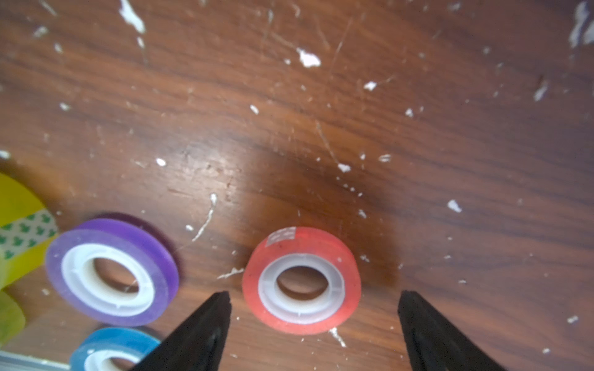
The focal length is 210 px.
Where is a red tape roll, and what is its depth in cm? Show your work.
Location: (302, 246)
Edge pixels: (242, 280), (360, 280)
Size in pixels = 360 − 242 = 118 px
Actual size ≈ 5.4 cm
Distance = focal length × actual size ÷ size in pixels = 210 × 5.4 ÷ 118 = 9.6 cm
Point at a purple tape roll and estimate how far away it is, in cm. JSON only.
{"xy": [108, 238], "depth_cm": 9.0}
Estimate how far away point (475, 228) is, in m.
0.096
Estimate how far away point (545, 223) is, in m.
0.095
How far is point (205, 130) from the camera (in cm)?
8.3
